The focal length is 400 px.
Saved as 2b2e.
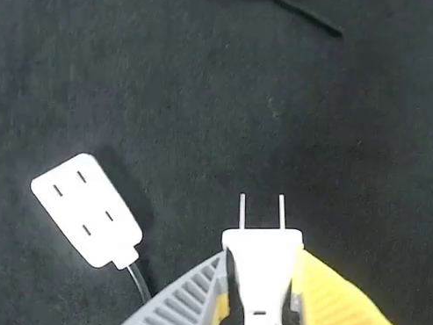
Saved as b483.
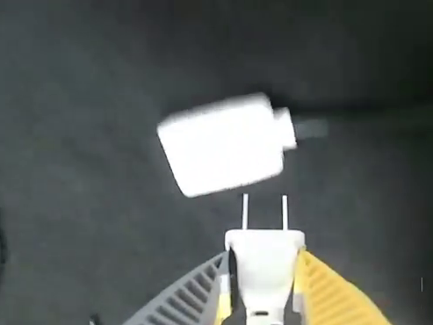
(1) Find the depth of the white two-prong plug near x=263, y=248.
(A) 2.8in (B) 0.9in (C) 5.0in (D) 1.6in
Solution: C
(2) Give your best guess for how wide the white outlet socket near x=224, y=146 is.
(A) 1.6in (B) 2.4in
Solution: A
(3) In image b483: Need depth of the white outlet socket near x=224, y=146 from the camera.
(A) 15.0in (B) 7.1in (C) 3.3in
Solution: B
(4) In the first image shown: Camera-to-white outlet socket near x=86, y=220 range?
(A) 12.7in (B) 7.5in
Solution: B
